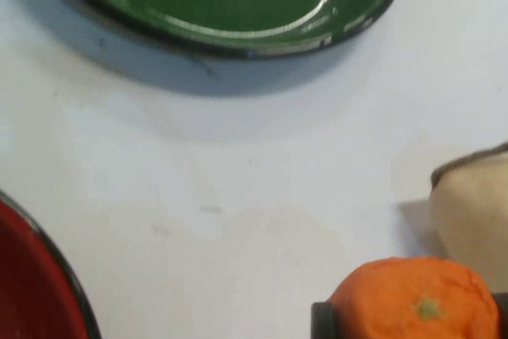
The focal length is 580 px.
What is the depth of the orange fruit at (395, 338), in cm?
16.2
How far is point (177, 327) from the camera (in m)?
0.254
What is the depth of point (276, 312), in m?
0.270
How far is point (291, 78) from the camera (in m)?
0.327
